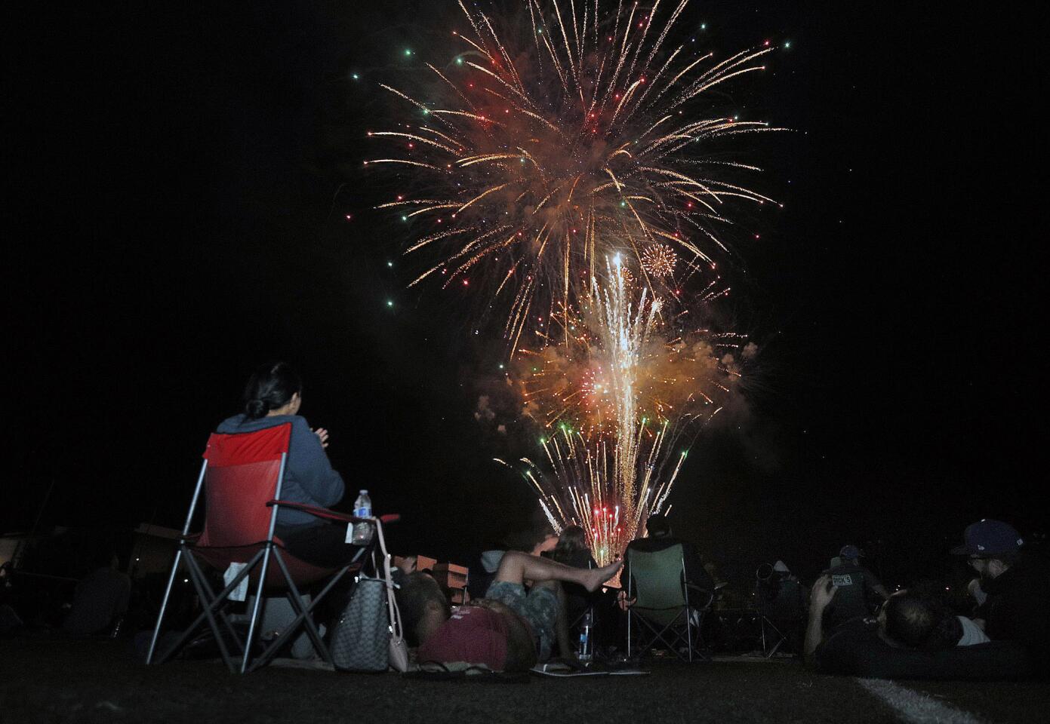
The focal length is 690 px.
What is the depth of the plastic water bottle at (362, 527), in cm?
337.3
